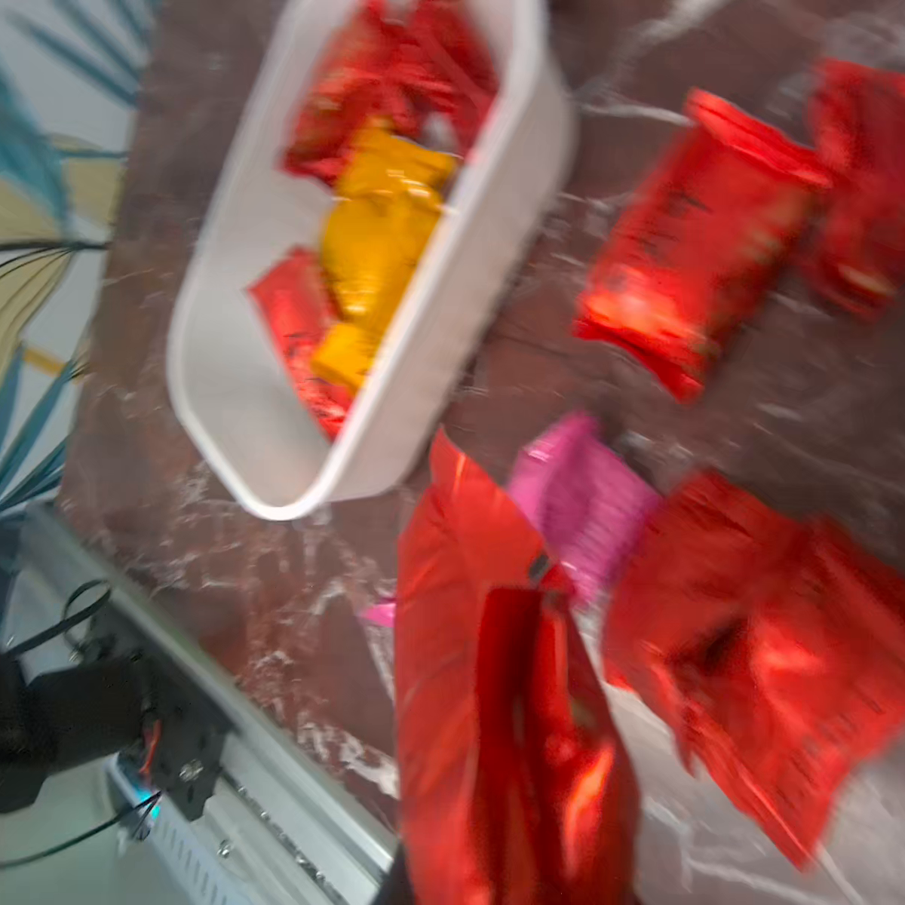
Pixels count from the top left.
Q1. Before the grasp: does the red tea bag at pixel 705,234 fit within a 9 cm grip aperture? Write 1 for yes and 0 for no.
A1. 1

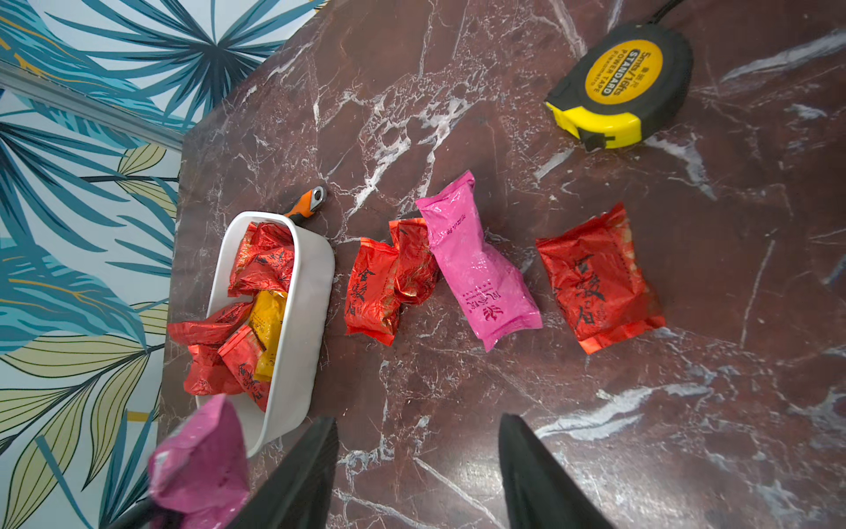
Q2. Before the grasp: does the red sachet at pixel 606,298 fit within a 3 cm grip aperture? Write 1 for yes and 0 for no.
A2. 0

